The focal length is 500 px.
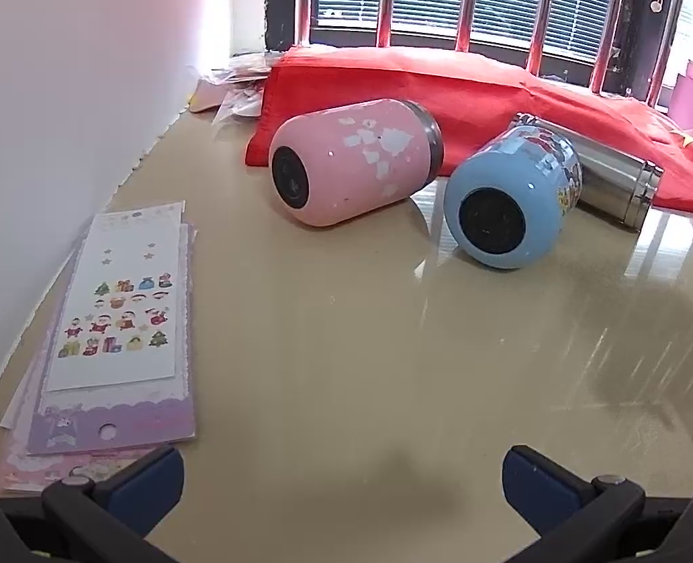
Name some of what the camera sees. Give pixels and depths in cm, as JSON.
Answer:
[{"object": "pink paw-print steel cup", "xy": [357, 161], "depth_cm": 32.6}, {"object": "red cloth", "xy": [515, 87], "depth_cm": 57.6}]

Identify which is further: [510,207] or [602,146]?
[602,146]

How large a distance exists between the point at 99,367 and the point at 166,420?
0.057 meters

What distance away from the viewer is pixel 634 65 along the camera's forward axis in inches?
31.48

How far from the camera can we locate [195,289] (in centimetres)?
30.8

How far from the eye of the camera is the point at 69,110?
314mm

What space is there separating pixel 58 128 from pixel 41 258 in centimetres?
9.3

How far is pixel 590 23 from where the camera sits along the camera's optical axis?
2.547 ft

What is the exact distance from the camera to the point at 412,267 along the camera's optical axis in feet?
1.102

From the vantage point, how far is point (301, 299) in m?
0.303

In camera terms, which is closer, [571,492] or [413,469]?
[571,492]

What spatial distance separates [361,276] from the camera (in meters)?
0.324

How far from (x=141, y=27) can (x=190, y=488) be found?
0.435 metres

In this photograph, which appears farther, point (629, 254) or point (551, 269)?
point (629, 254)

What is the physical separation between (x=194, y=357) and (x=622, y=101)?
85.0cm

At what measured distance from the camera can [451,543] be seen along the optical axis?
0.609 feet

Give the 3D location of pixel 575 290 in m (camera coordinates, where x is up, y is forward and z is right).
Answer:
(-0.004, 0.328, 0.161)

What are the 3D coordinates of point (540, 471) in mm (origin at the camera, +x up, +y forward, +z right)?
(-47, 113, 49)
